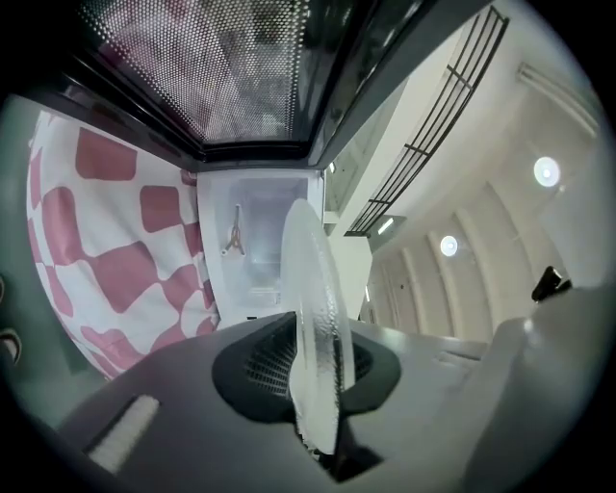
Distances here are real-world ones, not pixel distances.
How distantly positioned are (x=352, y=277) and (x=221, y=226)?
3079 millimetres

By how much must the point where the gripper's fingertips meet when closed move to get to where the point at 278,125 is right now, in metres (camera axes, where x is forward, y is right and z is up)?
(0.024, -0.039, 0.186)

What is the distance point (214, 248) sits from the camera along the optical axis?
10.60 inches

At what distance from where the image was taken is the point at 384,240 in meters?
3.93

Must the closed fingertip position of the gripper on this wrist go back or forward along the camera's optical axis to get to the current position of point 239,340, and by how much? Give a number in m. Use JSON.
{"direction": "back", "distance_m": 0.044}

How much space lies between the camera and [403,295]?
3.86 metres

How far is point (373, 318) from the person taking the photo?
4657 millimetres

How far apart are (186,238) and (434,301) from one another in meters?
4.67

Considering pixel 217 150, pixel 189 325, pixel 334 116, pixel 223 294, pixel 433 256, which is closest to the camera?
pixel 334 116

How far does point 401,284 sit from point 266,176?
16.515ft

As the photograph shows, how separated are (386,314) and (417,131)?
5.11 metres

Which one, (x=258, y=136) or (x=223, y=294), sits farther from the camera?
(x=223, y=294)

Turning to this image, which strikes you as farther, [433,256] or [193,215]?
[433,256]

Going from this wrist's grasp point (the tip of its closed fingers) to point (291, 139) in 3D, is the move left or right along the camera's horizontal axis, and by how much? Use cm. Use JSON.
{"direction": "left", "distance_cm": 2.8}

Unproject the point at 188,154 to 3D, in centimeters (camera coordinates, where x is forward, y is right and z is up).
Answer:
(14.8, -16.3, 12.4)

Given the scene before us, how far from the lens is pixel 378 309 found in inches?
183.25

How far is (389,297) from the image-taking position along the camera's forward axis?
433.8cm

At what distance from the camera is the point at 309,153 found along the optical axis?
171 millimetres

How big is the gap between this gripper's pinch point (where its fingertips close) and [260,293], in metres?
0.30

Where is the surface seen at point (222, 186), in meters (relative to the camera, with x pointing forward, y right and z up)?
(0.243, -0.159, 0.111)

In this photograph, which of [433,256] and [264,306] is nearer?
[264,306]

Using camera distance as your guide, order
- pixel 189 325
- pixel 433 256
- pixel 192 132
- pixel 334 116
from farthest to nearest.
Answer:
pixel 433 256
pixel 189 325
pixel 192 132
pixel 334 116

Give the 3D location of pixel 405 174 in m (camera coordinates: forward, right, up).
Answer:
(2.250, 1.851, 1.306)

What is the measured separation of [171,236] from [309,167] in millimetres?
252

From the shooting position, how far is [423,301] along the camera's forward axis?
3215mm

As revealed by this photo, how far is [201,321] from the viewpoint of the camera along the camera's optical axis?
25.0 centimetres

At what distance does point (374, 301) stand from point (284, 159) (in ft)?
18.74
